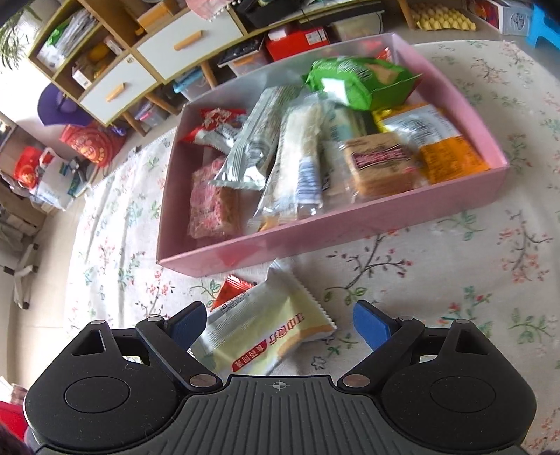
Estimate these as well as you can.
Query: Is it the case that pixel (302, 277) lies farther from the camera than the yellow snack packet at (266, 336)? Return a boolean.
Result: True
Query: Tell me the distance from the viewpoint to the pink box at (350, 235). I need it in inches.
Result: 6.6 inches.
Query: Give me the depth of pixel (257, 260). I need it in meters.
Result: 0.189 meters.
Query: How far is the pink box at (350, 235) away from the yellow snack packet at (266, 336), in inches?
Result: 3.3 inches.
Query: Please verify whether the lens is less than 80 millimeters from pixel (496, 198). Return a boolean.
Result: False
